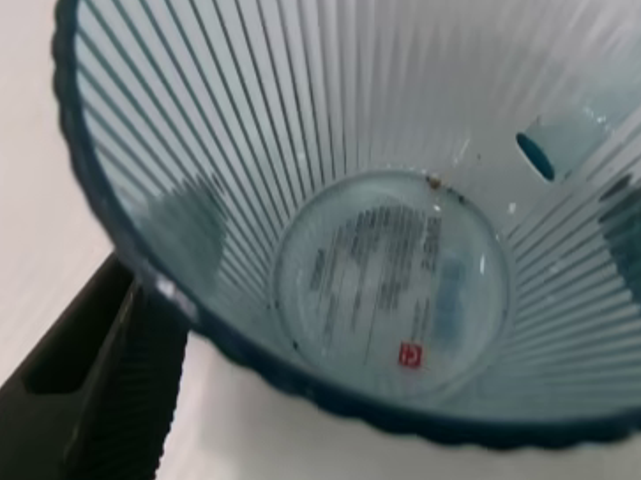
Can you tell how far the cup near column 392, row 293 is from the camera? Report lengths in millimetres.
It's 144 mm away.
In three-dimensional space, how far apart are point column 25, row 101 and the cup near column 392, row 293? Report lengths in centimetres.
Looks like 12.9 cm.
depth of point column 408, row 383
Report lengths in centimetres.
Point column 408, row 383 sits about 13.4 cm away.
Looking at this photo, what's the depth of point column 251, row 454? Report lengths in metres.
It's roughly 0.144 m from the lens.
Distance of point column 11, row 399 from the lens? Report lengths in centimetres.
Around 7.6 cm.
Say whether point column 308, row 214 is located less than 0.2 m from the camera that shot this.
yes
